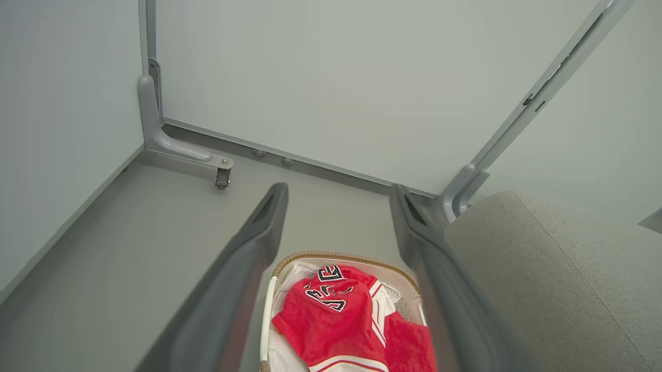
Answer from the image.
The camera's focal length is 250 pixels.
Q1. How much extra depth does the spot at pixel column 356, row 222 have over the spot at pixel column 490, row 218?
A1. 20.7 centimeters

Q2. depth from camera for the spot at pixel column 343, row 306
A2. 41.0 centimeters

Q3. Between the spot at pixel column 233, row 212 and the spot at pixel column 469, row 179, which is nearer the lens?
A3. The spot at pixel column 233, row 212

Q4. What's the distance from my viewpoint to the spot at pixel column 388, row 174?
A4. 85.1 centimeters

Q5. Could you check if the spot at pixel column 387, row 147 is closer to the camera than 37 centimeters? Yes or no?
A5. No

